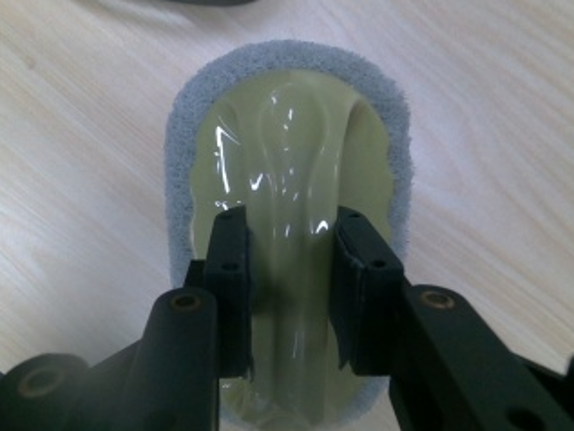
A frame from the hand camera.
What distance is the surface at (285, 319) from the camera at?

The depth is 0.096 metres.

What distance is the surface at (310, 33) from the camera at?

The depth is 0.188 metres.

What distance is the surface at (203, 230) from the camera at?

The depth is 0.115 metres.

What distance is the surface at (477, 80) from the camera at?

The depth is 0.194 metres.

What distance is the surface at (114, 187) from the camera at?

The depth is 0.197 metres.

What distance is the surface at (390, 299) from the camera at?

The depth is 0.078 metres.

